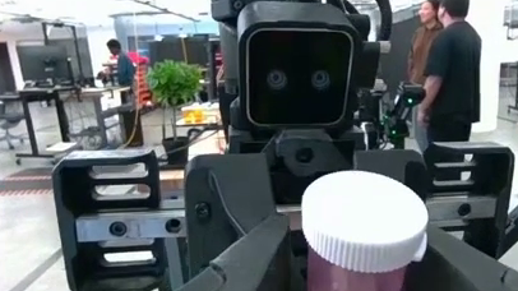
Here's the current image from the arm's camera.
The in-plane displacement between the gripper axis and the pink bottle amounts to 0.0 centimetres to the right and 1.8 centimetres up.
